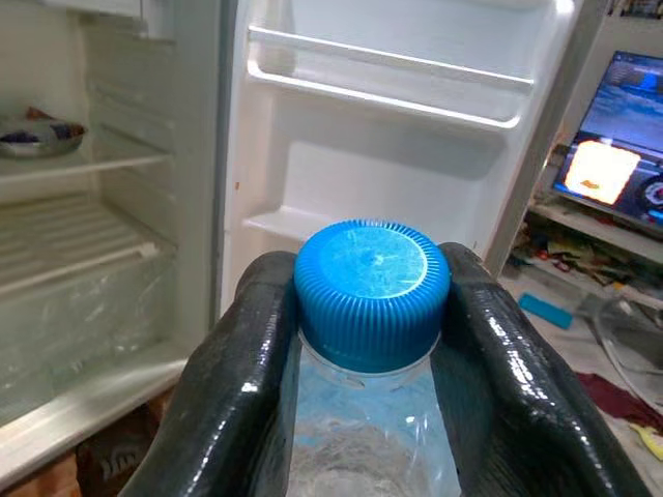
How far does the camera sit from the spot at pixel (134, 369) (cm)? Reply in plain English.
In this image, the depth of the spot at pixel (134, 369) is roughly 79.2 cm.
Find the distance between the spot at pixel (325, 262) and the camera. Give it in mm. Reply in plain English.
The depth of the spot at pixel (325, 262) is 81 mm.
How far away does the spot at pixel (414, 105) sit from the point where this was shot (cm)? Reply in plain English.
In camera coordinates, the spot at pixel (414, 105) has a depth of 48.3 cm.
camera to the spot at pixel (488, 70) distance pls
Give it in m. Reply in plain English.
Along the camera's viewing axis, the spot at pixel (488, 70) is 0.471 m out.
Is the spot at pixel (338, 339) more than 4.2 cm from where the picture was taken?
Yes
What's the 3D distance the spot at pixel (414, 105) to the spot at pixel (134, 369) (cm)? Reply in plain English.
The 3D distance between the spot at pixel (414, 105) and the spot at pixel (134, 369) comes to 68.9 cm.
